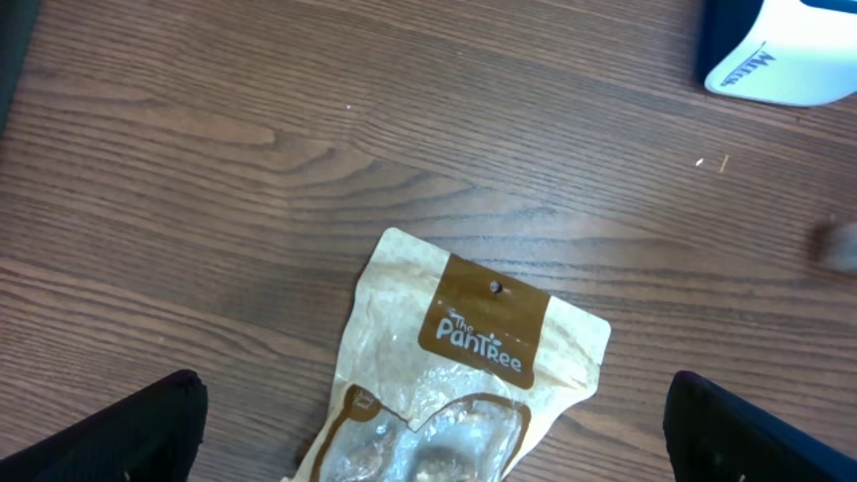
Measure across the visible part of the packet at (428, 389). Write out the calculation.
True span ≈ 13.7 cm
Edges: (339, 355), (544, 433)
Span in the image = √((544 − 339)² + (433 − 355)²) = 219 px
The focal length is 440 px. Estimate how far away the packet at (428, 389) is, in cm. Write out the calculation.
Depth = focal length × true span / span in the image = 440 × 13.7 / 219 = 27.5 cm
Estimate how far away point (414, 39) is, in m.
0.29
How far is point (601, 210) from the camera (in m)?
0.29
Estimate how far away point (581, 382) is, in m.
0.27
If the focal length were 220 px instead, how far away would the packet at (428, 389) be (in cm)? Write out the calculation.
Depth = focal length × true span / span in the image = 220 × 13.7 / 219 = 13.8 cm
